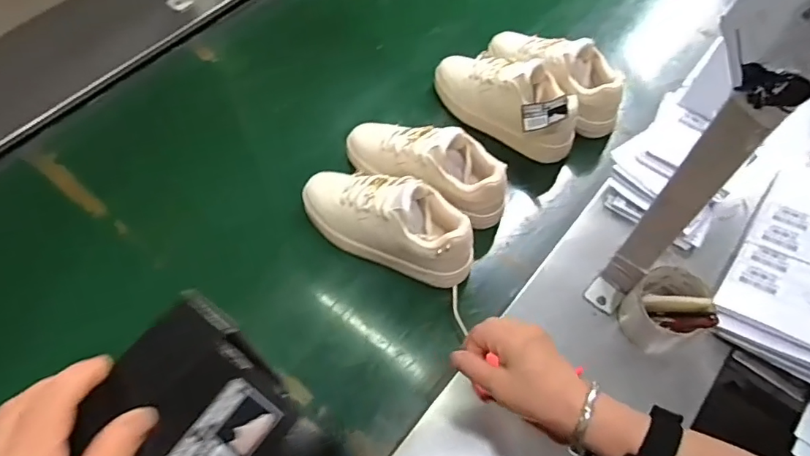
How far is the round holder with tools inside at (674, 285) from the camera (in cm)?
62.5
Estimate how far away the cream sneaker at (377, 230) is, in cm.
68.7
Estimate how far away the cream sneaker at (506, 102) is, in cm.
81.0
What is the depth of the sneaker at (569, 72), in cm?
83.4
